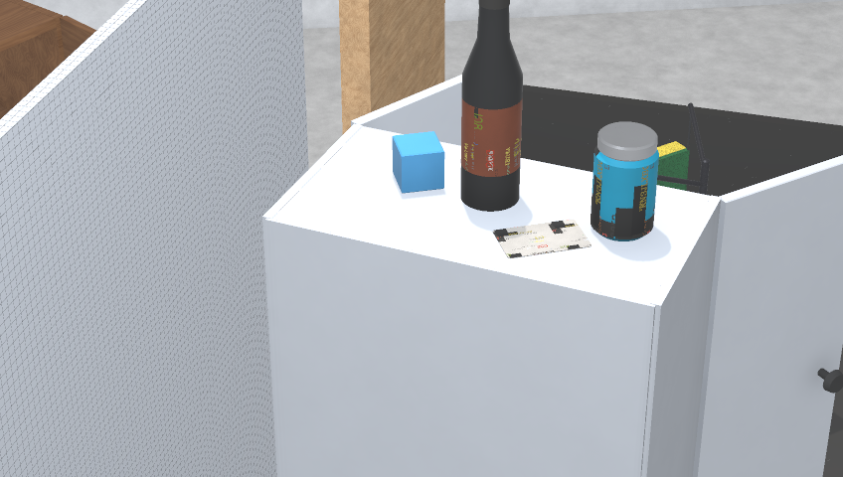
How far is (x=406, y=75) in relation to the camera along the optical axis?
3471 millimetres

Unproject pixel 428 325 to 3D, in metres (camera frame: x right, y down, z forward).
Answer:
(0.007, 0.086, 1.717)

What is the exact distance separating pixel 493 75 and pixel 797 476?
2.272 feet

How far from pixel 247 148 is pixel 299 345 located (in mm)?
752

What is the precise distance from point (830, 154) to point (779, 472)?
632 mm

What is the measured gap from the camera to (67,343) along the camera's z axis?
2015 mm

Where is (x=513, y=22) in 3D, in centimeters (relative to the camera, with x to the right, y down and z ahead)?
(28.2, -66.3, 531.5)

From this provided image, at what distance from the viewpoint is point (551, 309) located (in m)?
1.647

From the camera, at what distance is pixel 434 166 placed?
1769mm

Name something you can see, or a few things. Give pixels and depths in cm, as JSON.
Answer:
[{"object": "card", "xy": [541, 238], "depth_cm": 170.0}, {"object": "block", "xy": [418, 162], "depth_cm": 176.2}]

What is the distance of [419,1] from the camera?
3.483m

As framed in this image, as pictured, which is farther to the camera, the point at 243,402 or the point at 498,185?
the point at 243,402

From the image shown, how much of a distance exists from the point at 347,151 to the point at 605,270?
34.9 centimetres

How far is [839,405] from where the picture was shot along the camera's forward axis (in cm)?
238.3

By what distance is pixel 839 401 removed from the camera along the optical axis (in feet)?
7.844

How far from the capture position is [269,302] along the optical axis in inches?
70.51

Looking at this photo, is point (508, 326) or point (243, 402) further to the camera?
point (243, 402)

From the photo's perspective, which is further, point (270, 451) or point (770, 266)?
point (270, 451)
